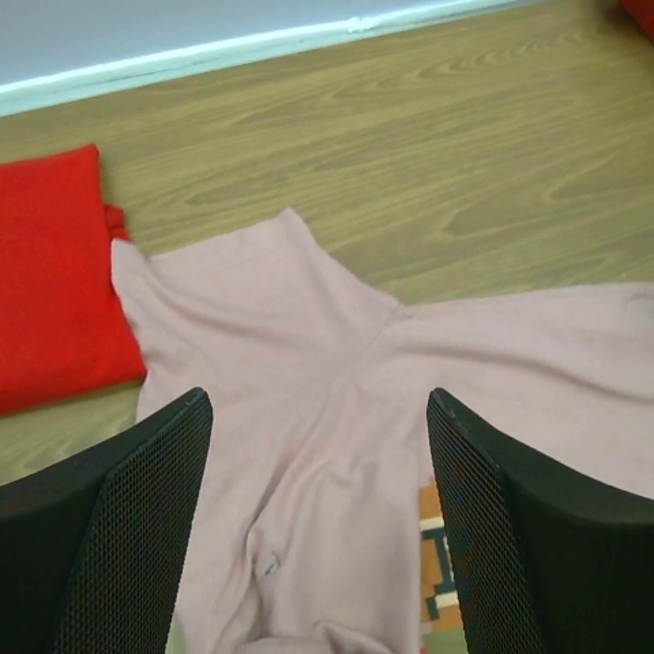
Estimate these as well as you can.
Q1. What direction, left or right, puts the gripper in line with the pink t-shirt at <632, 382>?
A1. right

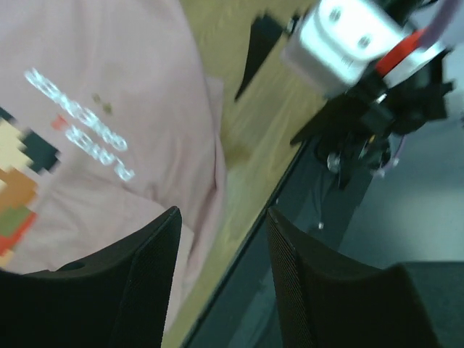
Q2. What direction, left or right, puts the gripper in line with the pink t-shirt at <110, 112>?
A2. left

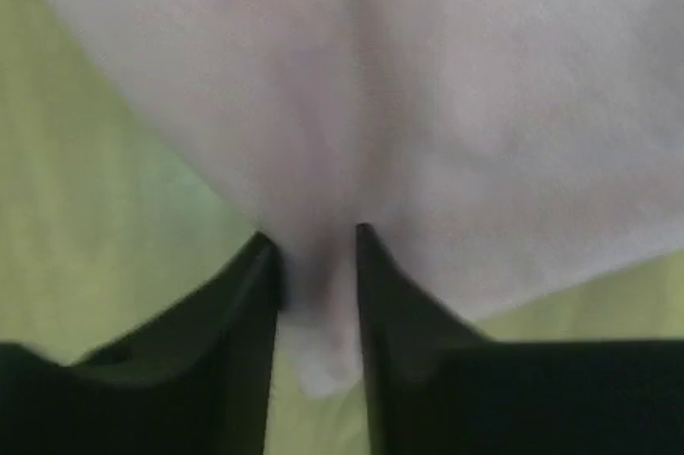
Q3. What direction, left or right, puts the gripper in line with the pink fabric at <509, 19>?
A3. right

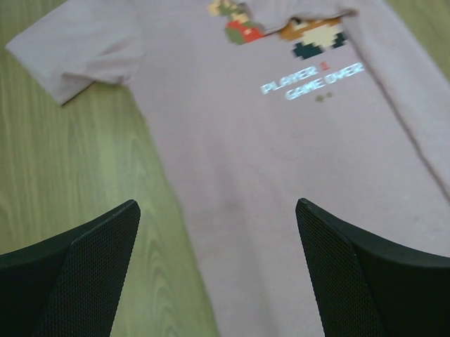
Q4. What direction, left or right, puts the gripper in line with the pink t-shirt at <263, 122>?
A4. right

